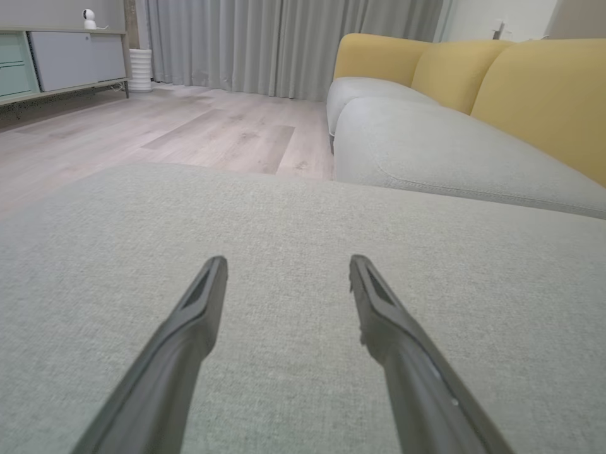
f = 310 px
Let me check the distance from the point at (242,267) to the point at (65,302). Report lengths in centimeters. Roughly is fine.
My estimate is 12 centimeters.
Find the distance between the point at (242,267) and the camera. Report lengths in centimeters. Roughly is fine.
24 centimeters.
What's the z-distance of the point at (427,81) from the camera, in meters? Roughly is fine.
Close to 2.18 meters.
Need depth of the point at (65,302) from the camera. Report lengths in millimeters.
Roughly 191 millimeters.
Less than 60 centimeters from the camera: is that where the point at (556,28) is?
No
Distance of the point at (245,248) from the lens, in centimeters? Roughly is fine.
Maybe 26 centimeters.
